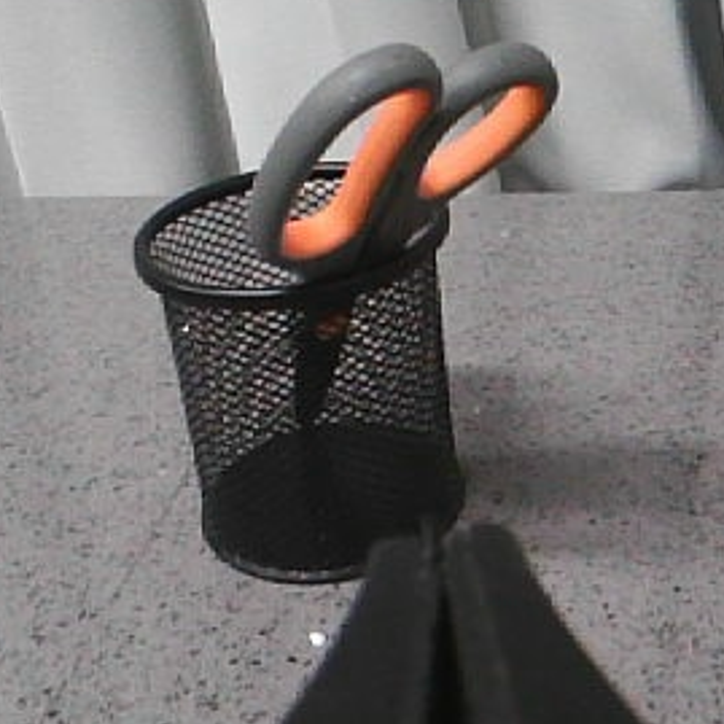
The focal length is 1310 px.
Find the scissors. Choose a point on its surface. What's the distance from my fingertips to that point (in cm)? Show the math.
Where the fingertips would meet: at (453, 634), depth ≈ 11.7 cm
Scissors: at (402, 170), depth ≈ 31.0 cm
Ahead = object depth - fingertip depth = 31.0 - 11.7 = 19.3 cm
Right of the fingertips ≈ -1.1 cm
Down from the fingertips ≈ -5.7 cm
Total distance = √(ahead² + right² + down²) = √(19.3² + (-1.1)² + (-5.7)²) = 20.2 cm
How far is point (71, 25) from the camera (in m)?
0.64
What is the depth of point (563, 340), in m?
0.49
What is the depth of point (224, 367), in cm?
34.5
